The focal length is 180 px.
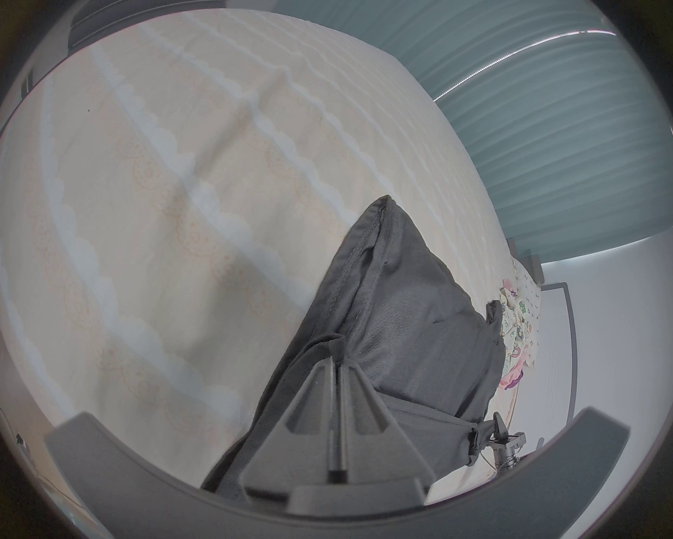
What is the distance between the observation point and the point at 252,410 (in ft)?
0.268

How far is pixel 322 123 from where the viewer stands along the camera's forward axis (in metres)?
0.151

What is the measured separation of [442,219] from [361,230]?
20.5 centimetres

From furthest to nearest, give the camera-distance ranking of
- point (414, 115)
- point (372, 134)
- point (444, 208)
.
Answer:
point (414, 115) > point (444, 208) > point (372, 134)

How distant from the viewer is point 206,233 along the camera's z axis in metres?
0.087

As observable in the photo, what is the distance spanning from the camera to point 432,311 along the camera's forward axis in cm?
16.8

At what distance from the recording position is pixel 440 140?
0.417m

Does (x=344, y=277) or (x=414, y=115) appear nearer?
(x=344, y=277)

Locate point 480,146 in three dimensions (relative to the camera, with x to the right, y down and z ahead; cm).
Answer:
(103.7, -88.7, 93.2)

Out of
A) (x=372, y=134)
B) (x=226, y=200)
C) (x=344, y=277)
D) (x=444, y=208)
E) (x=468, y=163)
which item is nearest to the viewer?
(x=226, y=200)

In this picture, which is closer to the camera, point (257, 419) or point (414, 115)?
point (257, 419)

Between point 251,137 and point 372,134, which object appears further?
point 372,134

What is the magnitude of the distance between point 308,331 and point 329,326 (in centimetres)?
1.4

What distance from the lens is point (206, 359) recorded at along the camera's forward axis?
7.6 cm

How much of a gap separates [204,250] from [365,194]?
0.139 m

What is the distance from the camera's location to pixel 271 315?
10.0 cm

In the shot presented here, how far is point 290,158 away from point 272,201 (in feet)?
0.142

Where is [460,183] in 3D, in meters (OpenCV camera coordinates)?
(0.346, -0.239, 0.416)

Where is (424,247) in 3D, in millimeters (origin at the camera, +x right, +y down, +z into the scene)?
(91, -23, 175)

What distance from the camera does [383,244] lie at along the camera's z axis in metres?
0.148

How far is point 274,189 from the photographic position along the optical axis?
11.4 cm

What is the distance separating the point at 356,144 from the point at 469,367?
1.233 feet

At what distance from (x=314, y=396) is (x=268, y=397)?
0.048 meters
